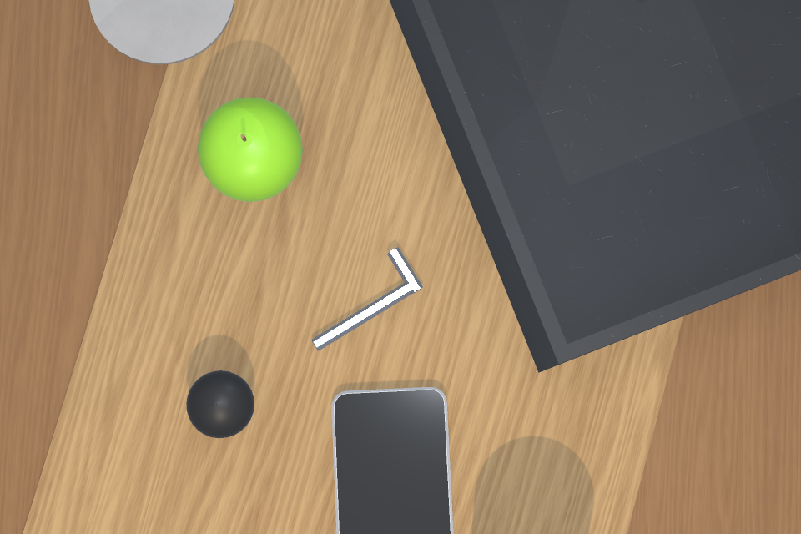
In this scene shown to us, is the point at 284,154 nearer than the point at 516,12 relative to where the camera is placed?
Yes

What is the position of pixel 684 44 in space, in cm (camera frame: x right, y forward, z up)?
(19.0, 90.6, 14.8)

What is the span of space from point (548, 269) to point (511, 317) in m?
0.039

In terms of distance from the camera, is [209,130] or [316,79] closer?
[209,130]

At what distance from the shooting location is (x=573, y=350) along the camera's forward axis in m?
0.766

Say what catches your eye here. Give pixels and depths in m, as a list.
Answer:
- hex key (375, 305): 0.883 m

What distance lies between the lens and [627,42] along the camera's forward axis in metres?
0.907

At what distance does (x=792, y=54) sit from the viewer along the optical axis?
0.905m

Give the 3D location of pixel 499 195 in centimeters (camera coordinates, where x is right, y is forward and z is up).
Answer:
(5.7, 77.7, 4.1)

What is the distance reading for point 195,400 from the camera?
0.846 m

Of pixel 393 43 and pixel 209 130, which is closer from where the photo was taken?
pixel 209 130

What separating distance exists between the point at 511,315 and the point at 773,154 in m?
0.204

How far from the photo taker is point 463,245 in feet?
2.935

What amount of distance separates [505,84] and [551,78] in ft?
0.103

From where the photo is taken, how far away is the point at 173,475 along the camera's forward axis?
0.878m

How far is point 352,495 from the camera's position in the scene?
86.8 cm

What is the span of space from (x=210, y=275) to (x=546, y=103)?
250mm

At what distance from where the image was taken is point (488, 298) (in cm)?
89.0
